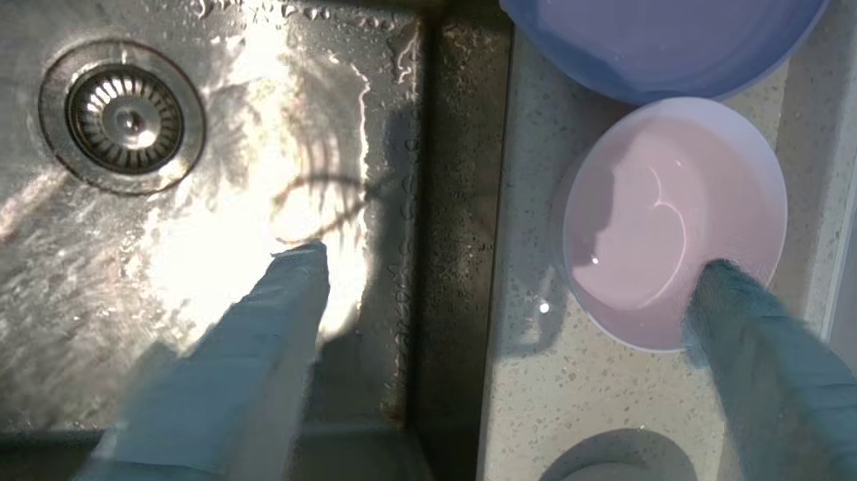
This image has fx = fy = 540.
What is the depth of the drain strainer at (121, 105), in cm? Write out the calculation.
True size ~ 11.6 cm
Opposite edges: (121, 42), (121, 192)
Apparent size = 192 - 42 = 150 px
Depth = focal length * true size / apparent size = 540 * 11.6 / 150 = 41.8 cm
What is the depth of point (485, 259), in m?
0.31
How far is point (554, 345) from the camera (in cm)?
29.8
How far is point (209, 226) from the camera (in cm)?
45.0
